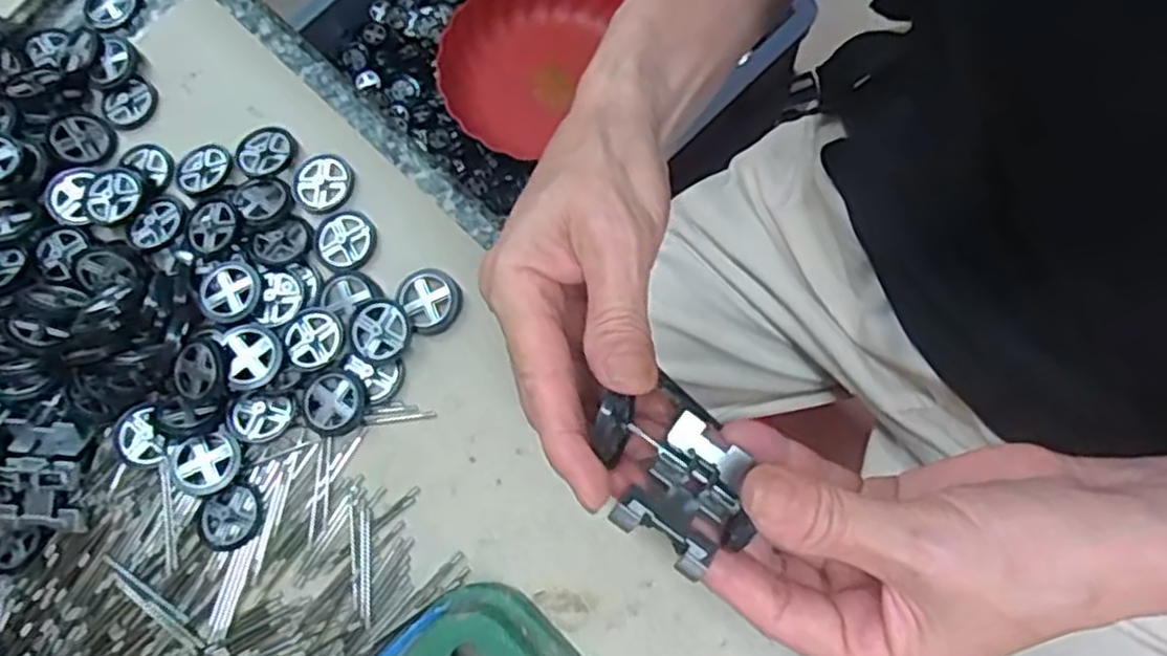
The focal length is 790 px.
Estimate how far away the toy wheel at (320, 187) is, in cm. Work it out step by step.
Edge pixels: (292, 185), (354, 185)
Physical size ~ 2.8 cm
Apparent size = 354 - 292 = 62 px
Depth = focal length * physical size / apparent size = 790 * 2.8 / 62 = 35.7 cm
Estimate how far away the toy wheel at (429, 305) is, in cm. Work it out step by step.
Edge pixels: (396, 301), (463, 301)
Physical size ~ 2.8 cm
Apparent size = 463 - 396 = 67 px
Depth = focal length * physical size / apparent size = 790 * 2.8 / 67 = 33.0 cm
